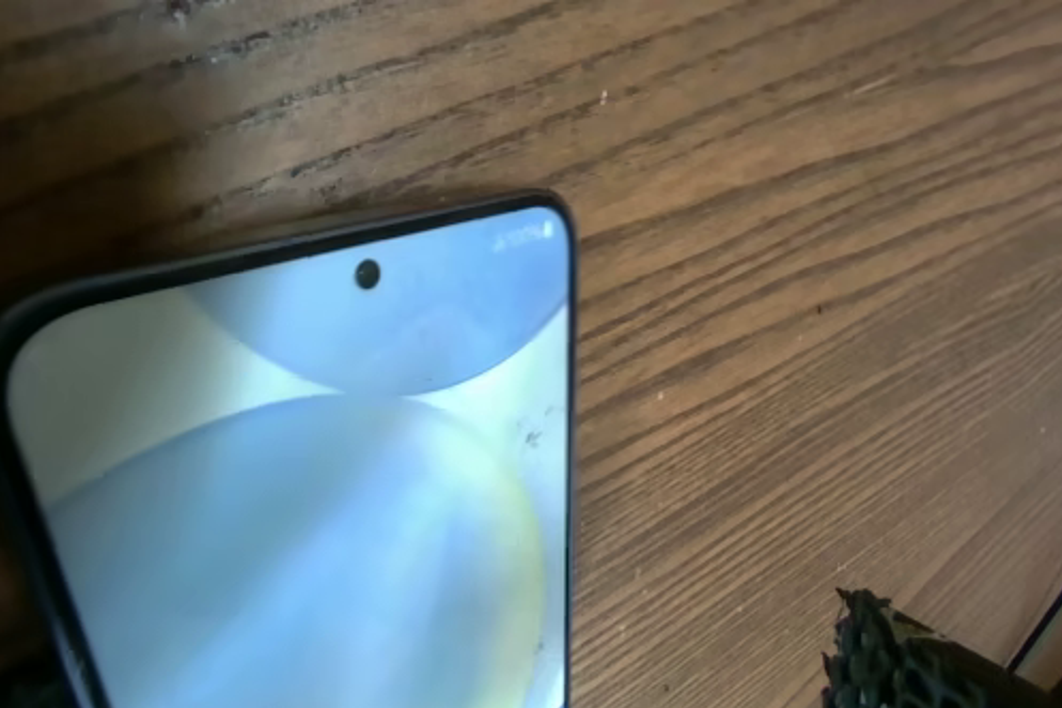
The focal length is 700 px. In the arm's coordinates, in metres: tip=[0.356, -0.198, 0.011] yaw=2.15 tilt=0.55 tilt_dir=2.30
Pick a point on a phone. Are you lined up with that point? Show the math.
Phone: at (278, 409)
Going straight down, the gripper lands at: (445, 557)
Gap right in the image ≈ -0.022 m
Gap up in the image ≈ 0.031 m
Image right, in the arm's axes = (cos(yaw), sin(yaw)) = (cos(2.15), sin(2.15)) = (-0.547, 0.837)
Image up, in the arm's axes = (-sin(yaw), cos(yaw)) = (-0.837, -0.547)
Move = gap right * image right + gap up * image up = -0.022 * (-0.547, 0.837) + 0.031 * (-0.837, -0.547) = (-0.014, -0.035) m
New position = tip + move = (0.356, -0.198) + (-0.014, -0.035) = (0.342, -0.233) m
Length of the move = sqrt((-0.014)^2 + (-0.035)^2) = 0.038 m
Lined up (within 0.02 m)? 0.038 >= 0.02, so no
